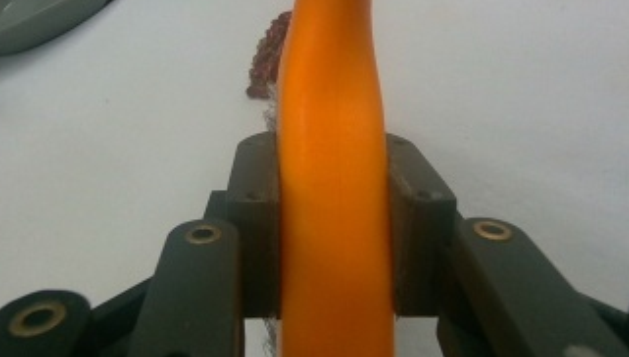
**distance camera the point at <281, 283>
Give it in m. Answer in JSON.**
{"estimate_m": 0.083}

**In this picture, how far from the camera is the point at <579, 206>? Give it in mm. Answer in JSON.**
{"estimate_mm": 174}

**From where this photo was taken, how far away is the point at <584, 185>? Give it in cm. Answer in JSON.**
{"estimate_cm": 17.8}

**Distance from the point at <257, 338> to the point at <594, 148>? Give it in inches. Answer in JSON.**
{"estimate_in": 6.4}

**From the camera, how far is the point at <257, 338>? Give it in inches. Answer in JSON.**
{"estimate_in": 6.8}

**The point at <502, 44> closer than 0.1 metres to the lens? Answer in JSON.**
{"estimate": false}

